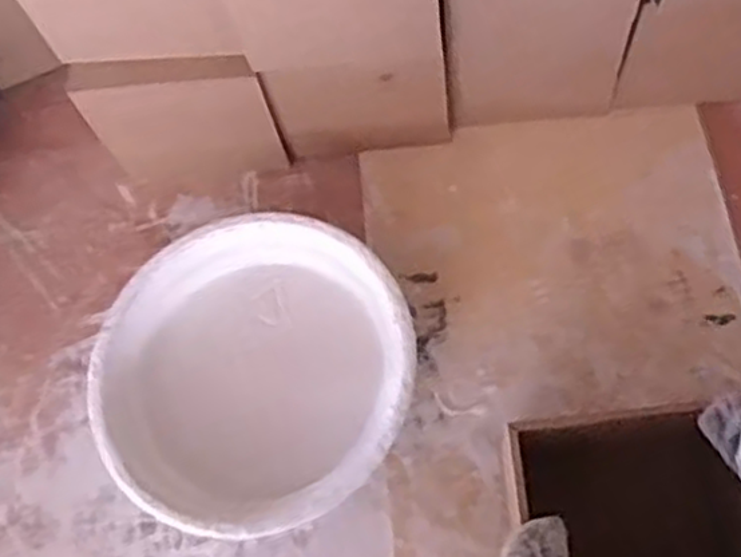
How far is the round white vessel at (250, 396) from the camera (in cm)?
50.6
